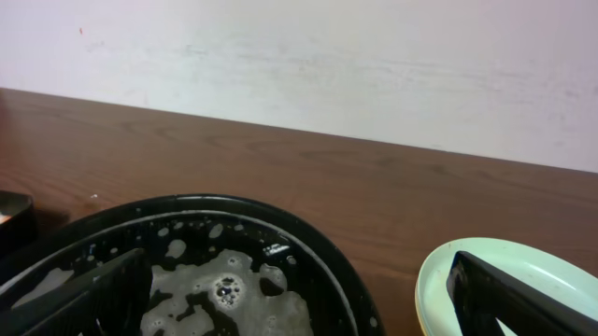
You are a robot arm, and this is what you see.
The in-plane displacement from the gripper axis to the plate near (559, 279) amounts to 10in right and 6in down.
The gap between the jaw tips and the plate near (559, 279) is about 13in.
